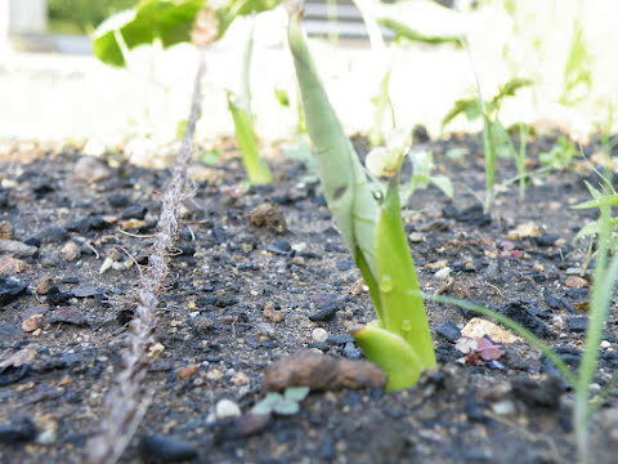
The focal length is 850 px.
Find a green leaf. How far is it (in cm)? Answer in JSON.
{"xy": [335, 160], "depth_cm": 27.3}
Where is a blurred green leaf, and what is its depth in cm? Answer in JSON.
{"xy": [413, 34], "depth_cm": 45.1}
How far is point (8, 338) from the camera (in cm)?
33.2
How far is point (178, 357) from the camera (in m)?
0.32
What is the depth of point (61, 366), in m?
0.31
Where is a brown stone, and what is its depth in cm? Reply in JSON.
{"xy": [321, 373], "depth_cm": 27.8}
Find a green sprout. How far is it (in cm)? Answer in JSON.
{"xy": [368, 231], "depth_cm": 27.7}
